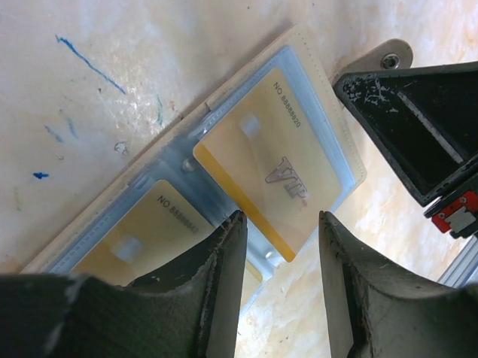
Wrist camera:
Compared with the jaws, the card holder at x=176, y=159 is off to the left.
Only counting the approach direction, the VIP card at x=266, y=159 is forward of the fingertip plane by 0.9 inches.
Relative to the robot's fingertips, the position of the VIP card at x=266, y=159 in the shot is higher.
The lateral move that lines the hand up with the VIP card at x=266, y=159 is 0.3 inches to the left.
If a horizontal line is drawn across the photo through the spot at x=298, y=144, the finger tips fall below it.
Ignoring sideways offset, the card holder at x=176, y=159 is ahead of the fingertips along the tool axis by 0.4 inches.
